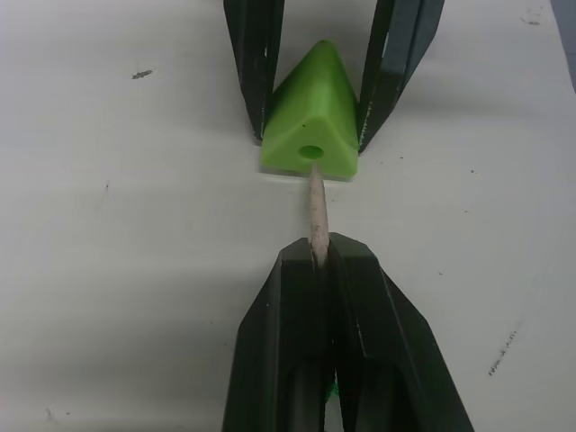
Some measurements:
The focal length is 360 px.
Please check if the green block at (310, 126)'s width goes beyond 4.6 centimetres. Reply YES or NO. NO
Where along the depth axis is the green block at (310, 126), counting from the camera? It's about 9.5 centimetres away.
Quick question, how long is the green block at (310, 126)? I'd say 3.9 centimetres.
